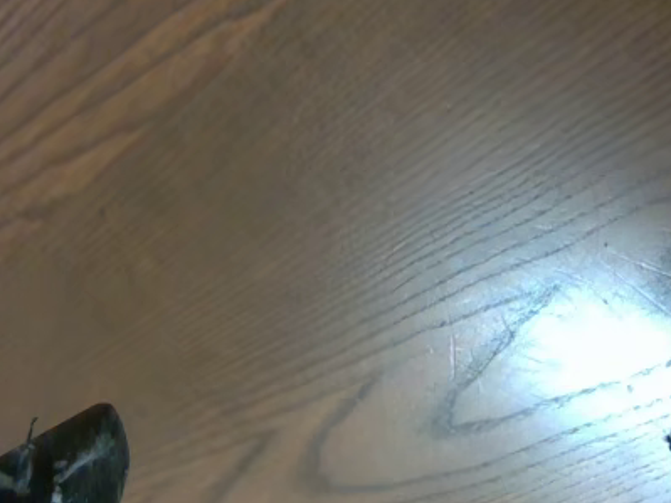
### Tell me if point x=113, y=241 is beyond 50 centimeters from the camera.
No.

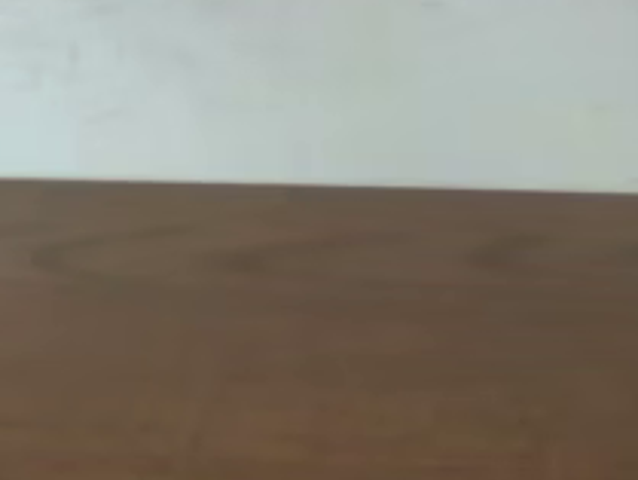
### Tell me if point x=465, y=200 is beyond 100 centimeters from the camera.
No.

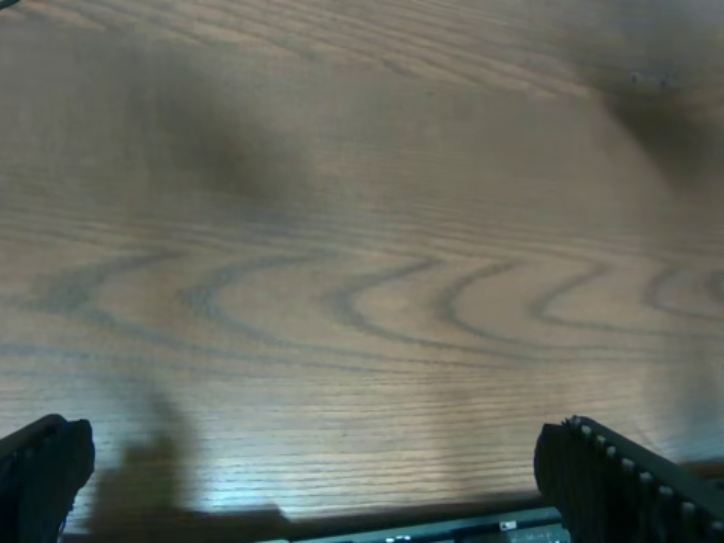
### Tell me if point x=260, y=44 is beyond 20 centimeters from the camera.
Yes.

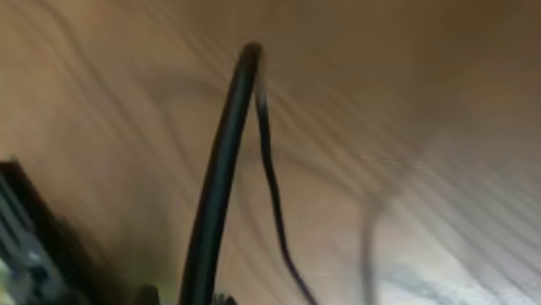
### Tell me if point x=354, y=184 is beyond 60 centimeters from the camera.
No.

